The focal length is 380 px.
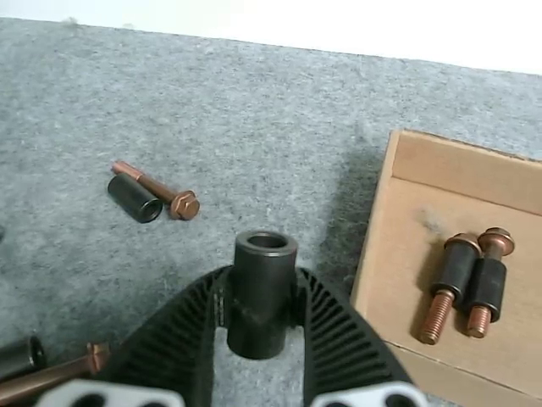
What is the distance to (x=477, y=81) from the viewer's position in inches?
15.91

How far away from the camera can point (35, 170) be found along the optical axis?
0.859ft

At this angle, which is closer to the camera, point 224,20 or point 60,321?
point 60,321

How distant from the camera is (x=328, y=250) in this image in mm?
235

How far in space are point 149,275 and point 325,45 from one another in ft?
1.06

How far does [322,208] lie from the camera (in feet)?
0.85

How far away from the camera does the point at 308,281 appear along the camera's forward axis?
0.397ft

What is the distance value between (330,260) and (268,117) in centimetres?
15.2

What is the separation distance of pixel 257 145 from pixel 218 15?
19.3 centimetres

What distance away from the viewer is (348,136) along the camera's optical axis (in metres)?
0.32

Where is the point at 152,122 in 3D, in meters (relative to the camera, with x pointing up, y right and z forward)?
(0.066, -0.104, 0.309)

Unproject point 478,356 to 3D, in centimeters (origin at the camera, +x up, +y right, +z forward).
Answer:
(-7.7, 10.0, 19.3)

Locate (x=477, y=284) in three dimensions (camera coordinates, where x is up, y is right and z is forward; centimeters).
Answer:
(-4.4, 10.7, 20.9)

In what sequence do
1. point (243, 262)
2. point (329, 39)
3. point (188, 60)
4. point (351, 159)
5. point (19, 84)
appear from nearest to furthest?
point (243, 262) < point (351, 159) < point (19, 84) < point (188, 60) < point (329, 39)

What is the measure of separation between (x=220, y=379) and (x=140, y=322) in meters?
0.05

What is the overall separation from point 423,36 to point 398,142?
0.21 m

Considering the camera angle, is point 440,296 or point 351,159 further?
point 351,159

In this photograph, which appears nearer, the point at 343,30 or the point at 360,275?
the point at 360,275

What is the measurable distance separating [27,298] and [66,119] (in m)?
0.16

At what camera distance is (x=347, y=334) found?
9.4 cm

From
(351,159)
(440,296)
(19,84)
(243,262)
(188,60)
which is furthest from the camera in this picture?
(188,60)

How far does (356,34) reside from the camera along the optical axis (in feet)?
1.35

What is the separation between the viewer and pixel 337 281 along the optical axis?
0.722 feet
